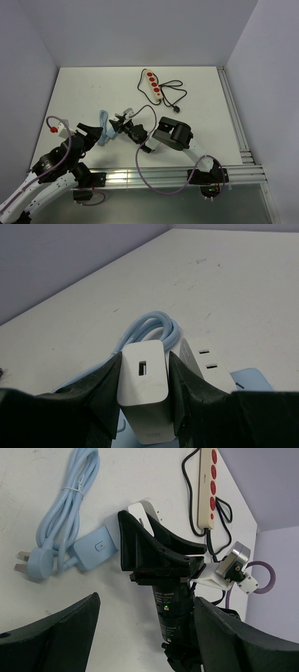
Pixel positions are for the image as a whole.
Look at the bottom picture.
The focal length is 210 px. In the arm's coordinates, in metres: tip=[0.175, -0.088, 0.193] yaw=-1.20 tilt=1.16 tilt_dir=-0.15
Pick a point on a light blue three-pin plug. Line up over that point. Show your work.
Light blue three-pin plug: pixel (34, 563)
Going straight down, the gripper lands at: (45, 591)
Offset right in the image ≈ -0.025 m
Offset up in the image ≈ 0.033 m
Image right, in the arm's axes = (cos(yaw), sin(yaw)) = (cos(-1.20), sin(-1.20)) = (0.362, -0.932)
Image up, in the arm's axes = (-sin(yaw), cos(yaw)) = (0.932, 0.362)
Move = offset right × image right + offset up × image up = -0.025 × (0.362, -0.932) + 0.033 × (0.932, 0.362) = (0.022, 0.035) m
New position = tip + move = (0.175, -0.088) + (0.022, 0.035) = (0.197, -0.053) m
Length of the move = √(0.022² + 0.035²) = 0.041 m
Lined up to begin with (within 0.02 m)? 0.041 ≥ 0.02, so no
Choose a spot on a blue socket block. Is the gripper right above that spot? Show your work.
Blue socket block: pixel (94, 550)
Going straight down, the gripper lands at: (45, 591)
Offset right in the image ≈ 0.055 m
Offset up in the image ≈ 0.059 m
Image right, in the arm's axes = (cos(yaw), sin(yaw)) = (cos(-1.20), sin(-1.20)) = (0.362, -0.932)
Image up, in the arm's axes = (-sin(yaw), cos(yaw)) = (0.932, 0.362)
Move = offset right × image right + offset up × image up = 0.055 × (0.362, -0.932) + 0.059 × (0.932, 0.362) = (0.075, -0.030) m
New position = tip + move = (0.175, -0.088) + (0.075, -0.030) = (0.250, -0.118) m
Length of the move = √(0.075² + (-0.030)²) = 0.081 m
Lined up (within 0.02 m)? 0.081 ≥ 0.02, so no
